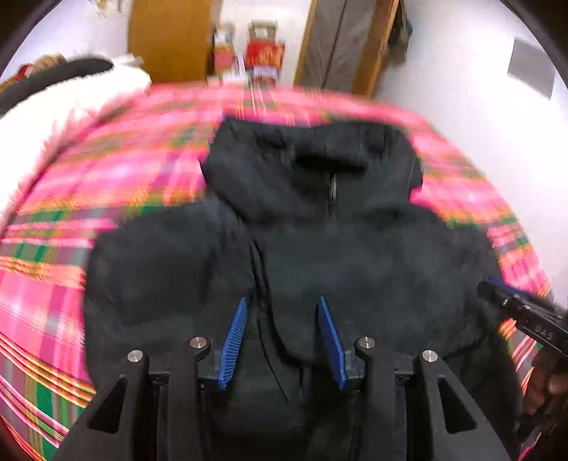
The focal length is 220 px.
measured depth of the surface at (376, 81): 193.9 centimetres.
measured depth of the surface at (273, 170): 21.5 centimetres.
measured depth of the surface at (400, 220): 20.1 centimetres.
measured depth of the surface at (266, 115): 50.5 centimetres.
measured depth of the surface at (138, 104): 53.9 centimetres.
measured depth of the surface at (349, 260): 15.4 centimetres.
